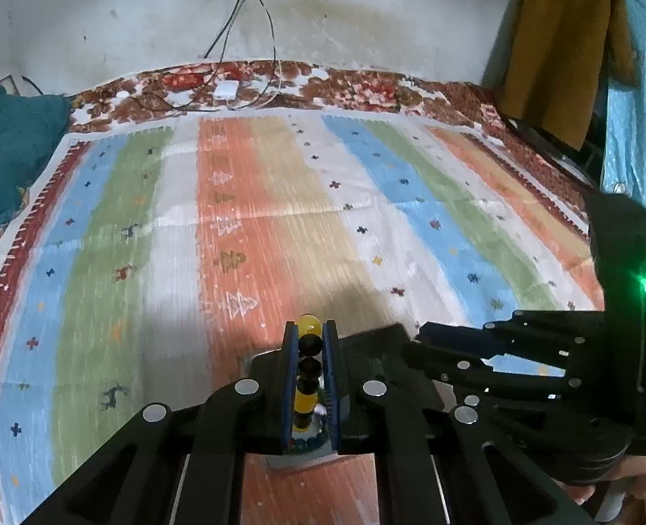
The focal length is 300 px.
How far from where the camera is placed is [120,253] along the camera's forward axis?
33.3 cm

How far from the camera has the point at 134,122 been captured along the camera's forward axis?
61.7 centimetres

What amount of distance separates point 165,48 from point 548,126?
4.842ft

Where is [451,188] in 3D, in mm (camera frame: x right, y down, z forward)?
(277, -157, 581)

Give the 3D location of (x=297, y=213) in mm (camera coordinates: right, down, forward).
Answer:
(-39, -74, 443)

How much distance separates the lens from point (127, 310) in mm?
280

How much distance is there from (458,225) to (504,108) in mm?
955

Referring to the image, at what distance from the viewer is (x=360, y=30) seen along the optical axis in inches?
34.22

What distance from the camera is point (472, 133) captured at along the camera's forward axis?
36.42 inches

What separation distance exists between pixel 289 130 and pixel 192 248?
423 mm

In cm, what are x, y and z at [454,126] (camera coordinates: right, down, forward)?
(48.6, -49.3, 92.8)

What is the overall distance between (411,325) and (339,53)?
105.6 centimetres

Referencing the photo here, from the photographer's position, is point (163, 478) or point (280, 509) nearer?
point (163, 478)

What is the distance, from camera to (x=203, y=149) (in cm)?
54.3

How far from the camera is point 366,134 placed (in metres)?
0.704

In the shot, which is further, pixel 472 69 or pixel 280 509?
pixel 472 69

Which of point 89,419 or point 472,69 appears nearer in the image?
point 89,419

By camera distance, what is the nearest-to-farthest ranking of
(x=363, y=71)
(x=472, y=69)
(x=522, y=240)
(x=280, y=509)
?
(x=280, y=509), (x=522, y=240), (x=363, y=71), (x=472, y=69)

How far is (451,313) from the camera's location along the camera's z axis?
34.8 centimetres

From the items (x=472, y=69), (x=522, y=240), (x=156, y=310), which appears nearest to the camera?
(x=156, y=310)

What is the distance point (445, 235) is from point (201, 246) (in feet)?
1.240

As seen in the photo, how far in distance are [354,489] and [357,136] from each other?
0.699 metres

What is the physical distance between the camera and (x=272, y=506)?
0.178 metres
